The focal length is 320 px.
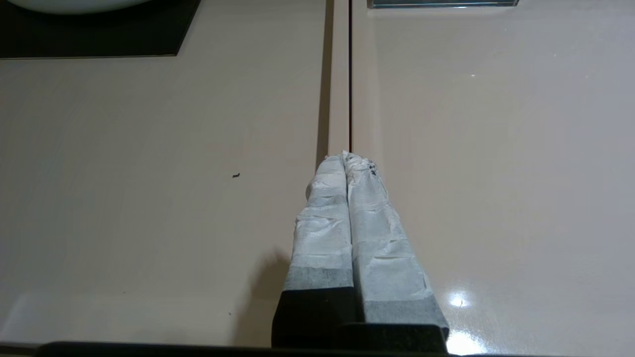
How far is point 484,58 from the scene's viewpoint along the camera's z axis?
0.909ft

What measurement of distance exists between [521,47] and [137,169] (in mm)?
341

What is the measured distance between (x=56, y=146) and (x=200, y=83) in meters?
0.127

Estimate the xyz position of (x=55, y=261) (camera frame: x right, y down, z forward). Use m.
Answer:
(-0.171, 0.051, 0.204)

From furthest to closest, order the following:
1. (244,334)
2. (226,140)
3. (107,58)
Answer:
(107,58)
(226,140)
(244,334)

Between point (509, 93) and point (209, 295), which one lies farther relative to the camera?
point (509, 93)

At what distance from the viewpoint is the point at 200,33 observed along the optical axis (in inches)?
12.68

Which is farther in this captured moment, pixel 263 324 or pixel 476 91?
pixel 476 91

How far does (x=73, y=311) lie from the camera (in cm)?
18.5

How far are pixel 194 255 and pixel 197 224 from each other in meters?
0.021

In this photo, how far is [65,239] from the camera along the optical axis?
0.212 metres

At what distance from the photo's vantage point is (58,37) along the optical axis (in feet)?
1.101

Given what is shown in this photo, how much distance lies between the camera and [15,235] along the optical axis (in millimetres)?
217

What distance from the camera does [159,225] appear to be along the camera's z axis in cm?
21.3

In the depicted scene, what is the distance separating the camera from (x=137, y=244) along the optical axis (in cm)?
20.7

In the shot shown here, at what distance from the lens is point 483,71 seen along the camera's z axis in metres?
0.269

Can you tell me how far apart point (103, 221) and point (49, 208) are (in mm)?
47

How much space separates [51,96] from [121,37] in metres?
0.091

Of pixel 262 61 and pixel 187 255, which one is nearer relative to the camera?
pixel 187 255

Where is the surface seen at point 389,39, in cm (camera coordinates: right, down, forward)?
(6.7, -13.4, 29.8)

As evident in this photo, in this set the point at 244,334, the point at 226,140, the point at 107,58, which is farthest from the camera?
the point at 107,58

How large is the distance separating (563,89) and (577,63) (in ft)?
0.123

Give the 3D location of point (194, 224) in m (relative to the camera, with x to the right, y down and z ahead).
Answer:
(-0.082, 0.028, 0.211)
